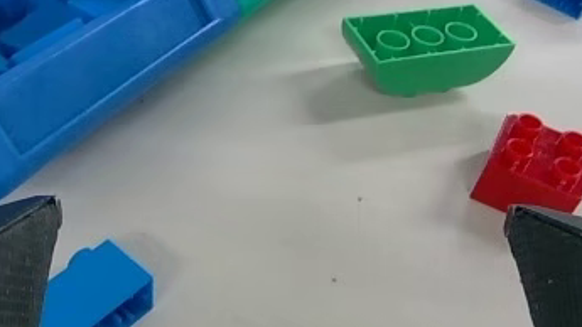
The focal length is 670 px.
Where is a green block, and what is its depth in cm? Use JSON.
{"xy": [449, 48], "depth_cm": 25.7}
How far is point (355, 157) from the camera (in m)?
0.236
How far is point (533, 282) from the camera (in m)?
0.095
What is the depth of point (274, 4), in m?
0.300
